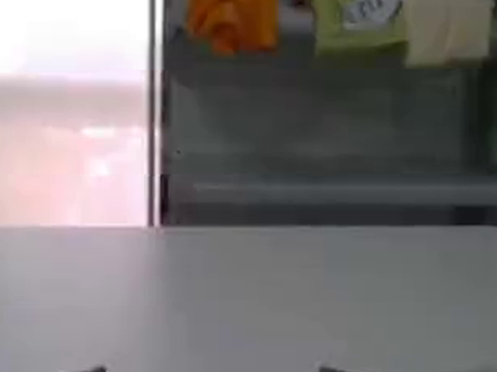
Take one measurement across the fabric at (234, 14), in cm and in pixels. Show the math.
Physical size ≈ 17.9 cm
Edge pixels: (188, 14), (277, 14)
Size in the image = 277 - 188 = 89 px
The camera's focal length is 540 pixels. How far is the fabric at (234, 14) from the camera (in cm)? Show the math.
Distance = focal length * physical size / size in the image = 540 * 17.9 / 89 = 108.6 cm
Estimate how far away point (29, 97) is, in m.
1.650
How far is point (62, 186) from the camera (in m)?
1.729
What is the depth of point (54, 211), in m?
1.754
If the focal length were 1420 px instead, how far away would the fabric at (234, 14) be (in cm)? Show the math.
Distance = focal length * physical size / size in the image = 1420 * 17.9 / 89 = 285.6 cm
